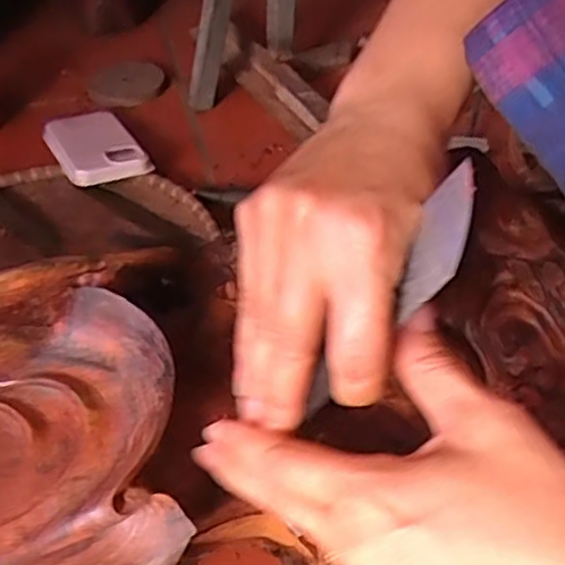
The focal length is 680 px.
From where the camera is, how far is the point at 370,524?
22.4 cm

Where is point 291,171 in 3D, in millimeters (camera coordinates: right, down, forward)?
(2, -39, 257)

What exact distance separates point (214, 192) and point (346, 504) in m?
0.531

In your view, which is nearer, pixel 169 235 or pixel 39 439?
pixel 39 439

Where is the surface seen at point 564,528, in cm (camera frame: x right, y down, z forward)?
(8.8, 7.7, 20.9)

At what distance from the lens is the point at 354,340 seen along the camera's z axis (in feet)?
0.772

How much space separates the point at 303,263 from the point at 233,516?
0.150 metres

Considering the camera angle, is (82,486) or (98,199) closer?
(82,486)

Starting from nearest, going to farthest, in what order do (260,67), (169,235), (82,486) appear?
1. (82,486)
2. (169,235)
3. (260,67)

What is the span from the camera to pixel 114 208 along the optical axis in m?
0.719

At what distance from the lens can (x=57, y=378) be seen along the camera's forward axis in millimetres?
304

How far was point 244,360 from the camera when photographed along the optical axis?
0.285m

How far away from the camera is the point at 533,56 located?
0.845 ft

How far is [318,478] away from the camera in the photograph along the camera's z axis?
0.241 meters

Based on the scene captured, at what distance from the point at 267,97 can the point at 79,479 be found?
26.14 inches

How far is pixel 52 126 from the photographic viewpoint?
2.580 feet

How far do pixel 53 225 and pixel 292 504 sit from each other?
53.0 centimetres

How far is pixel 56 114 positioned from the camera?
0.882 metres

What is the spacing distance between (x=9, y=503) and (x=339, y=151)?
19.6cm

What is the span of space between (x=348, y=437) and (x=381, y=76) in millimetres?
153

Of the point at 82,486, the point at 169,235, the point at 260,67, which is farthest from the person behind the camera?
the point at 260,67

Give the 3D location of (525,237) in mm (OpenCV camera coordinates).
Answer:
(124, -20, 364)
